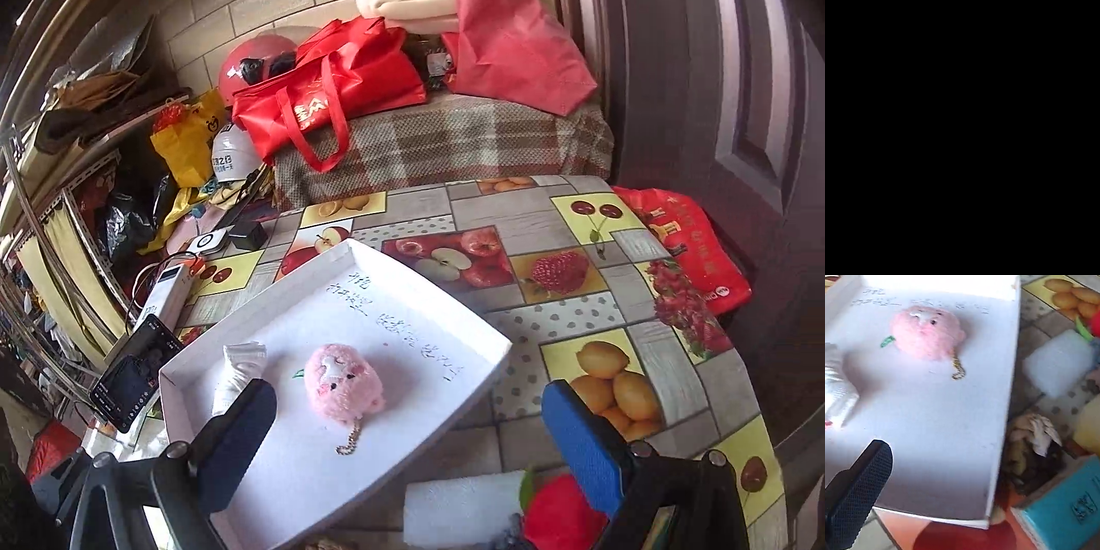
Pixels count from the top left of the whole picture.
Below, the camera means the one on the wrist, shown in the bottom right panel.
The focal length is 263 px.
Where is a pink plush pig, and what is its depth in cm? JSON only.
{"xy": [926, 333], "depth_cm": 24.2}
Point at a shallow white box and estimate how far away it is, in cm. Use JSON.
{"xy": [960, 435], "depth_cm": 21.8}
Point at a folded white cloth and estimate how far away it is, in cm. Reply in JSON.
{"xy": [829, 381], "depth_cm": 20.1}
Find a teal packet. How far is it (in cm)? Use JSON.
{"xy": [1071, 512], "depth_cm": 15.4}
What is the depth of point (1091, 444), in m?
0.210
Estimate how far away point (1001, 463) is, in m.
0.194
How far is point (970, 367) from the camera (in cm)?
26.8
